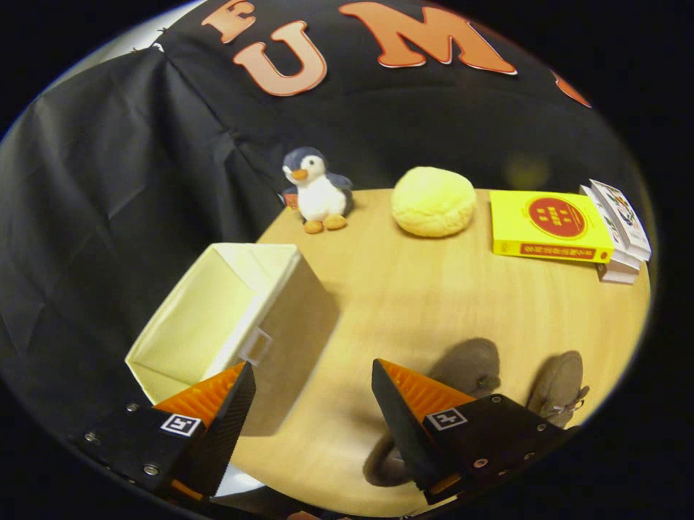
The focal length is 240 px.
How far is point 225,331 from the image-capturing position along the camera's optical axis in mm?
366

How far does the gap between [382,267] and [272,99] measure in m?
0.69

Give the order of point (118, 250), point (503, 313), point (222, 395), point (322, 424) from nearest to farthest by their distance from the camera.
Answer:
point (222, 395) < point (322, 424) < point (503, 313) < point (118, 250)

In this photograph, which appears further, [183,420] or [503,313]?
[503,313]

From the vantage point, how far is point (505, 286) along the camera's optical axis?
324mm

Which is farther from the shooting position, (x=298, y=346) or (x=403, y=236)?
(x=403, y=236)

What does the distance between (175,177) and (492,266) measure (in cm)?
94.9

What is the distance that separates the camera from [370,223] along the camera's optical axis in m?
0.54

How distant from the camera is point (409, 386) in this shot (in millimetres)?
103

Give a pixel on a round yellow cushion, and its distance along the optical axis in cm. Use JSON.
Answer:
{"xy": [432, 201], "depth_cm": 38.1}

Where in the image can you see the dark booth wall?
(95, 217)

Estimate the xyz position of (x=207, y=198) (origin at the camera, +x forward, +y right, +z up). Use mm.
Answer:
(751, -513, 272)

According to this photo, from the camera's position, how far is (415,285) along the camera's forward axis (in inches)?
15.16

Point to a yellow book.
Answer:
(546, 225)

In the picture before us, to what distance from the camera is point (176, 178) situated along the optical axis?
0.63m

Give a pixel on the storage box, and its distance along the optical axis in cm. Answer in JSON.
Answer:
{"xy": [217, 325], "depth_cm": 34.9}

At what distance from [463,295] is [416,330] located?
102 mm

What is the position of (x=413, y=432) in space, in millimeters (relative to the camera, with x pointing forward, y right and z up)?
(66, 30, -76)

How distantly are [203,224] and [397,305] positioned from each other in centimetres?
75.3

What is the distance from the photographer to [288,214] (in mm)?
678

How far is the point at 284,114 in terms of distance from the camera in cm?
61.7

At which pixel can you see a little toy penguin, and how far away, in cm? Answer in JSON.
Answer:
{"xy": [315, 190], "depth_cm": 51.2}
